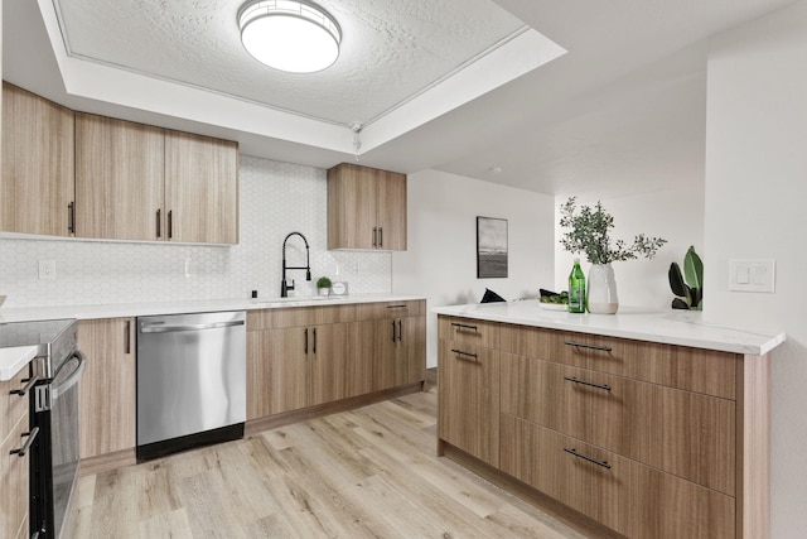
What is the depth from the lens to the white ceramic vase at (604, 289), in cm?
209.0
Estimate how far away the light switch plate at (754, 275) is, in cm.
164.3
